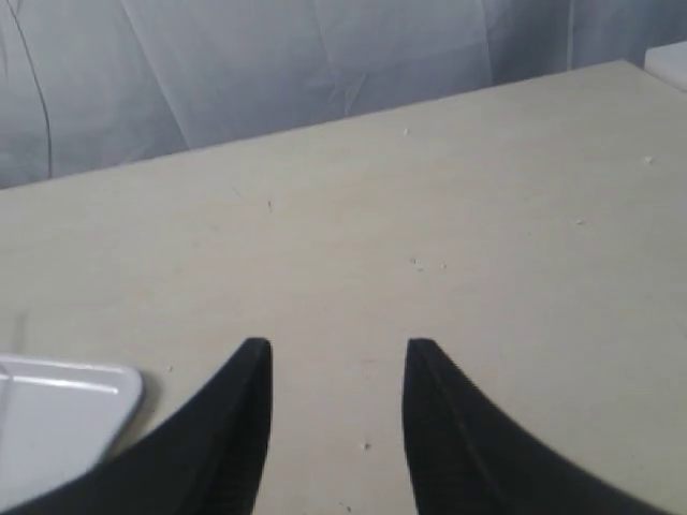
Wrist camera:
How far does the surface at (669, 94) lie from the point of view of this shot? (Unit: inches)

I'd estimate 22.2 in.

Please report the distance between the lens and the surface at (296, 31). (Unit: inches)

About 29.4 in from the camera.

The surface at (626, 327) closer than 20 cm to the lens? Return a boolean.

false

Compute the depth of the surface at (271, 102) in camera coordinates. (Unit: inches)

31.6 in, roughly.

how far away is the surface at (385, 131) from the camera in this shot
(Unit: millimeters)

The camera is 632 mm from the surface at (385, 131).

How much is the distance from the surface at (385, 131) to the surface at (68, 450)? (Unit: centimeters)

They're about 45.5 cm apart.

